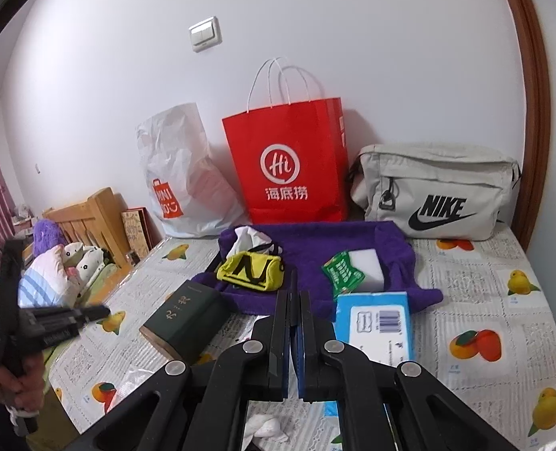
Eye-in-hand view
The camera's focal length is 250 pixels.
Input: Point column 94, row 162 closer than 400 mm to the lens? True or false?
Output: false
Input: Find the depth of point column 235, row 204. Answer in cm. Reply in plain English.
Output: From where the picture was taken, point column 235, row 204 is about 60.3 cm away.
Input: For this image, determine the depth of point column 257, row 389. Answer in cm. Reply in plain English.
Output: Relative to the camera, point column 257, row 389 sits at a depth of 6.4 cm.
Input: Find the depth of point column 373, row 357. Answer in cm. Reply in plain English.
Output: Seen from the camera, point column 373, row 357 lies at a depth of 21.0 cm.
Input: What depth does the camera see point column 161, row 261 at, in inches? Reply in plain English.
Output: Point column 161, row 261 has a depth from the camera of 22.3 in.
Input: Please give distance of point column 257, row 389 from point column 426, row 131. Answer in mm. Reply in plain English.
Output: The segment joining point column 257, row 389 and point column 426, row 131 has a length of 586 mm.
